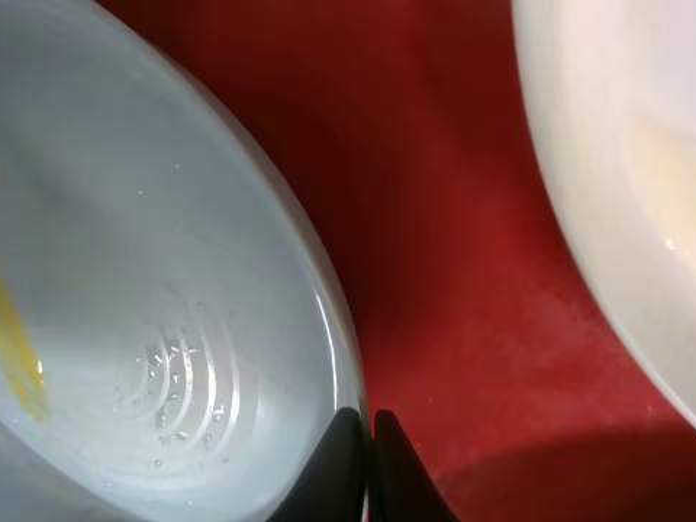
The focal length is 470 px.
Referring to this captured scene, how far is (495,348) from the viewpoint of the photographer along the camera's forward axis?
0.10 metres

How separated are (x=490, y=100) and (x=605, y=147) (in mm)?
21

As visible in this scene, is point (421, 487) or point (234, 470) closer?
point (421, 487)

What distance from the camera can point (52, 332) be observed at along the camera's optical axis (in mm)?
140

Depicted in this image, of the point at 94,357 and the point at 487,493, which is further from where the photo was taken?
the point at 94,357

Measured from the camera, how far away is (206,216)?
4.21 inches

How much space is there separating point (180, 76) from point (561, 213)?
0.259 ft

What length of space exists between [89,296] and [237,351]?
46 millimetres

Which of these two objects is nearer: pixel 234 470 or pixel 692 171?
pixel 692 171

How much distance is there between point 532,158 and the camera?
3.20 inches

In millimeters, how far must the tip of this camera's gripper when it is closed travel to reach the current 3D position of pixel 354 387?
14

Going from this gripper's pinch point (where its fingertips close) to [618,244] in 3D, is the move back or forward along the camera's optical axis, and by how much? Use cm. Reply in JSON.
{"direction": "back", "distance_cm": 2.2}

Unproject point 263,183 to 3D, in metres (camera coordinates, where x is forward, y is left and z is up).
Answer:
(0.099, 0.018, 0.016)

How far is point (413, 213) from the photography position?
93mm

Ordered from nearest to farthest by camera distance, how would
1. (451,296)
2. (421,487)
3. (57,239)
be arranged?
1. (421,487)
2. (451,296)
3. (57,239)

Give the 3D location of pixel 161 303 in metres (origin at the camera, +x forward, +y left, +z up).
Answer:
(0.122, 0.048, -0.011)

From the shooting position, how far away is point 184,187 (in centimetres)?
10.6

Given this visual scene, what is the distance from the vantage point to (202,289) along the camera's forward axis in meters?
0.12

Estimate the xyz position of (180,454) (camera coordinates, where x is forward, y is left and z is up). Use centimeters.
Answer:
(13.8, 4.8, -5.6)

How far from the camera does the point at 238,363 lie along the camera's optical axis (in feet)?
0.39

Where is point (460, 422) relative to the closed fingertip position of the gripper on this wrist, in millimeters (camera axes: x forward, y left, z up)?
(12, -23, -3)

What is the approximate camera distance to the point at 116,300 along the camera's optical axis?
0.418ft

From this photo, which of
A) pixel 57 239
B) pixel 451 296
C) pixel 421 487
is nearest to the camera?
pixel 421 487

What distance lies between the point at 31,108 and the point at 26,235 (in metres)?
0.04

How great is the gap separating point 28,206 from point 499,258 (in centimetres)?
12.0

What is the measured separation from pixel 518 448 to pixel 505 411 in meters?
0.01

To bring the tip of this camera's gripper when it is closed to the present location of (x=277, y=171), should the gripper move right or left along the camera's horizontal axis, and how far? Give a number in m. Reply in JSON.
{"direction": "left", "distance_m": 0.018}
